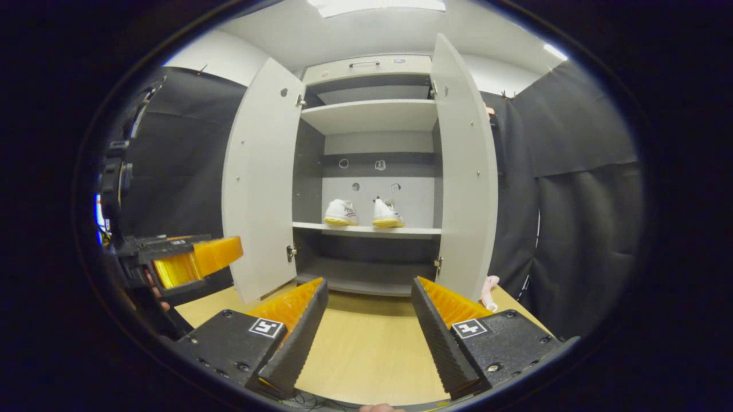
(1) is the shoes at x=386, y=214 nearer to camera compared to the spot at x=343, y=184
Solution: Yep
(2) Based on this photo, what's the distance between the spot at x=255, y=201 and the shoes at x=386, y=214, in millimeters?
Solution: Around 333 mm
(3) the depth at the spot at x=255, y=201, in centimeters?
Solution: Around 38.5 cm
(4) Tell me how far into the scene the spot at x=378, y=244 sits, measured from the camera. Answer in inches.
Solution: Around 29.2 in
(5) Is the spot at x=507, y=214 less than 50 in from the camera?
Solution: Yep
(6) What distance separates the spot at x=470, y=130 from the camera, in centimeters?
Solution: Around 25.6 cm
